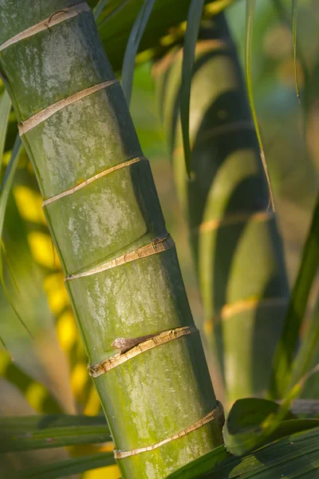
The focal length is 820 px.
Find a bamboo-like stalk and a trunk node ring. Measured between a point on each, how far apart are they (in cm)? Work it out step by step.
Bamboo-like stalk: at (227, 212), depth ≈ 87.2 cm
Trunk node ring: at (189, 429), depth ≈ 55.1 cm
Difference in the image plane ≈ 16.5 cm
Depth difference = 87.2 − 55.1 = 32.1 cm
Distance = √(difference in the image plane² + depth difference²) = √(16.5² + 32.1²) = 36.1 cm
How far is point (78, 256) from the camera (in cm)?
55.4
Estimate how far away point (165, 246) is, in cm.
55.9
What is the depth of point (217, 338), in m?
0.909
